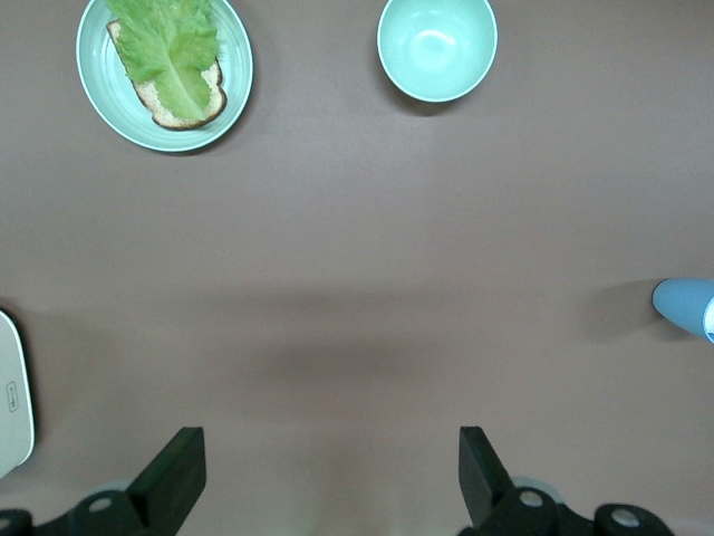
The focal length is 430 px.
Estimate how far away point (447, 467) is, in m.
0.638
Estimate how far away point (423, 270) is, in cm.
58.4
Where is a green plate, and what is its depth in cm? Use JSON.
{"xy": [115, 101], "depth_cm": 51.9}
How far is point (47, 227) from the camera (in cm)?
55.0
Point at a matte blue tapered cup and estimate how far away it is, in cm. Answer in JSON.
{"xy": [683, 300], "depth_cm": 54.7}
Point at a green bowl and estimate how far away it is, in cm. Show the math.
Position in the image: (435, 44)
Edge pixels: (378, 50), (495, 50)
Size in pixels = 495 - 378 = 117 px
True size: about 13.5 cm
Distance = focal length * true size / size in pixels = 430 * 13.5 / 117 = 49.6 cm
